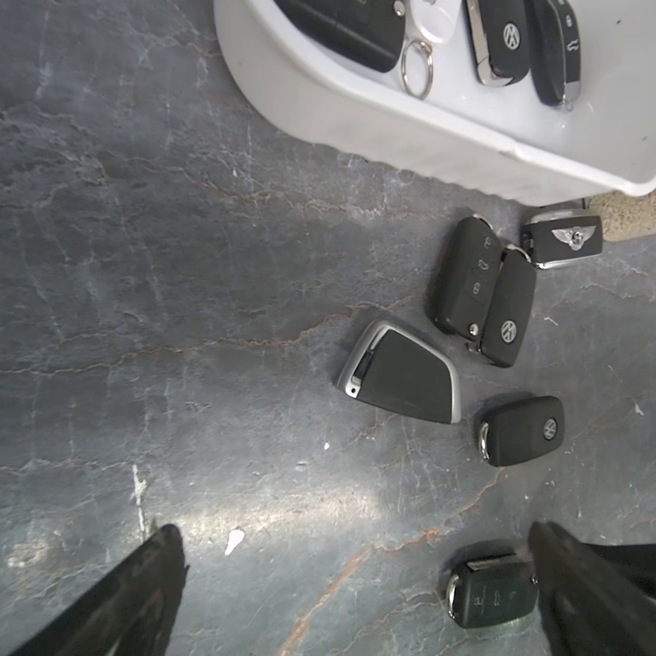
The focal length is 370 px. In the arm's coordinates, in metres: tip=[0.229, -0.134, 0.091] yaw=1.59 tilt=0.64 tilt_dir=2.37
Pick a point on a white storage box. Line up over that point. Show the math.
White storage box: at (478, 138)
Spot straight below the gripper: (269, 441)
Gap right in the image ≈ 0.061 m
Gap up in the image ≈ 0.116 m
Image right, in the arm's axes = (cos(yaw), sin(yaw)) = (cos(1.59), sin(1.59)) = (-0.019, 1.000)
Image up, in the arm's axes = (-sin(yaw), cos(yaw)) = (-1.000, -0.019)
Move = gap right × image right + gap up × image up = 0.061 × (-0.019, 1.000) + 0.116 × (-1.000, -0.019) = (-0.117, 0.059) m
New position = tip + move = (0.229, -0.134) + (-0.117, 0.059) = (0.112, -0.075) m
Length of the move = √((-0.117)² + 0.059²) = 0.131 m
Lined up before moving (within 0.02 m)? 0.131 ≥ 0.02, so no
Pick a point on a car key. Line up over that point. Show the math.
Car key: at (489, 593)
Spot straight below the gripper: (269, 441)
Gap right in the image ≈ 0.128 m
Gap up in the image ≈ -0.102 m
Image right, in the arm's axes = (cos(yaw), sin(yaw)) = (cos(1.59), sin(1.59)) = (-0.019, 1.000)
Image up, in the arm's axes = (-sin(yaw), cos(yaw)) = (-1.000, -0.019)
Move = gap right × image right + gap up × image up = 0.128 × (-0.019, 1.000) + (-0.102) × (-1.000, -0.019) = (0.100, 0.130) m
New position = tip + move = (0.229, -0.134) + (0.100, 0.130) = (0.329, -0.004) m
Length of the move = √(0.100² + 0.130²) = 0.164 m
Lined up before moving (within 0.02 m)? 0.164 ≥ 0.02, so no
